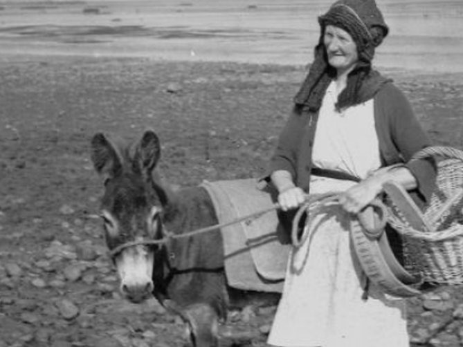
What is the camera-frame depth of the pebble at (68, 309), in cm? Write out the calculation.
Edges: (62, 298), (71, 319)
Physical size parallel to the image plane: about 17.7 cm
Apparent size = sqrt((71 - 62)^2 + (319 - 298)^2) = 23 px
Focal length: about 850 px
Distance from the camera = focal length * physical size / apparent size = 850 * 17.7 / 23 = 654.1 cm
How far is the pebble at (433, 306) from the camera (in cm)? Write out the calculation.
Edges: (422, 305), (447, 306)
Physical size parallel to the image plane: about 20.0 cm
Apparent size = sqrt((447 - 422)^2 + (306 - 305)^2) = 25 px
Distance from the camera = focal length * physical size / apparent size = 850 * 20.0 / 25 = 680.0 cm
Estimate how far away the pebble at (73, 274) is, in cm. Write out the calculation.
Edges: (63, 272), (82, 272)
Physical size parallel to the image plane: about 16.6 cm
Apparent size = 82 - 63 = 19 px
Distance from the camera = focal length * physical size / apparent size = 850 * 16.6 / 19 = 742.6 cm
